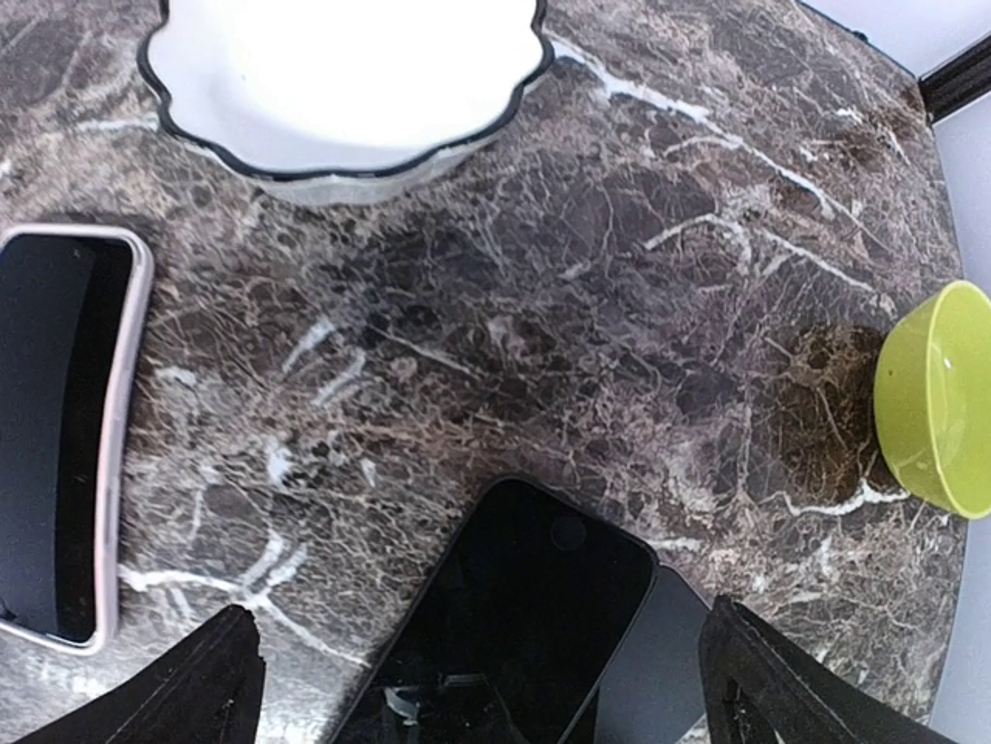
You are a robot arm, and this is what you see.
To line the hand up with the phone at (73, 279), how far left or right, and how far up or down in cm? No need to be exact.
15 centimeters to the left / 5 centimeters up
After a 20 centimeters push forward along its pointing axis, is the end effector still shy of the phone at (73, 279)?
no
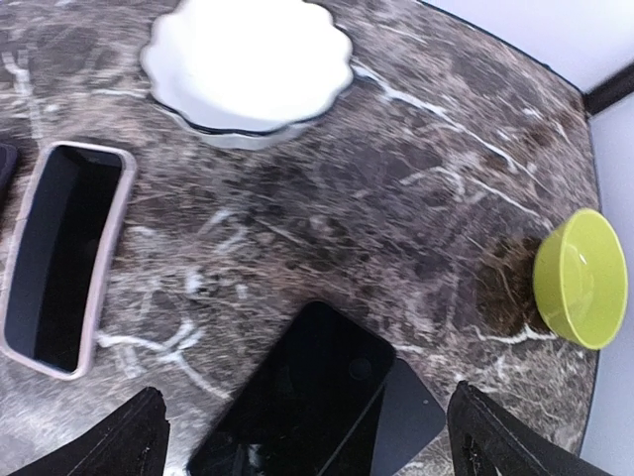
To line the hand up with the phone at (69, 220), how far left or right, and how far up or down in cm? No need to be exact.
15 centimeters to the left / 2 centimeters up
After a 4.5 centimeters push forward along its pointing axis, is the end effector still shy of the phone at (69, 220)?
yes
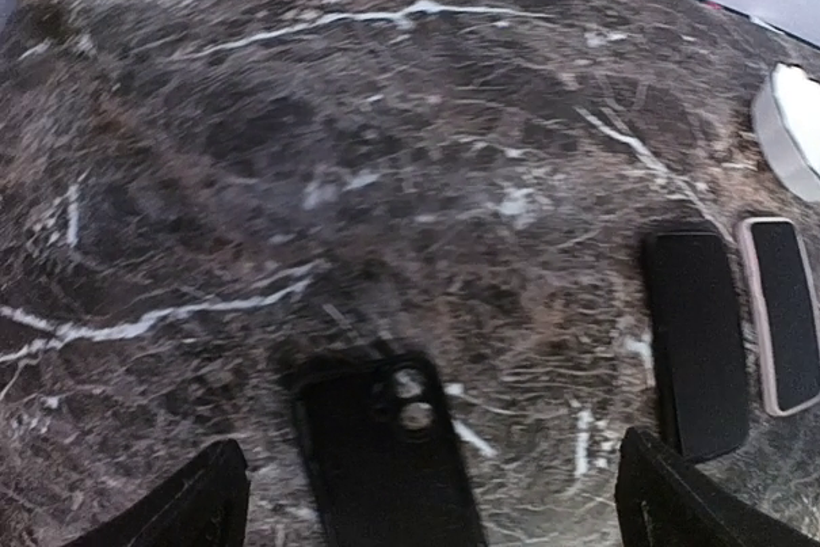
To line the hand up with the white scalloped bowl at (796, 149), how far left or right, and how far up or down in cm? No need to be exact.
30 centimeters to the right / 2 centimeters up
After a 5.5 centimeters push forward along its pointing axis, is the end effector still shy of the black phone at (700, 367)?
yes
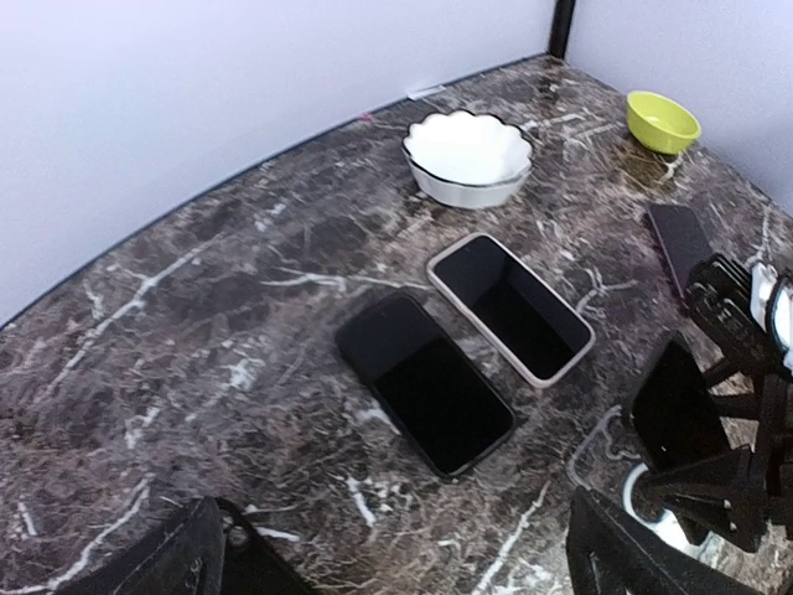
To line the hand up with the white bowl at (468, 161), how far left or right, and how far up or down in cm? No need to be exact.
9 centimeters to the right / 4 centimeters up
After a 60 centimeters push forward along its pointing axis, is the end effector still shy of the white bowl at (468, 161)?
no
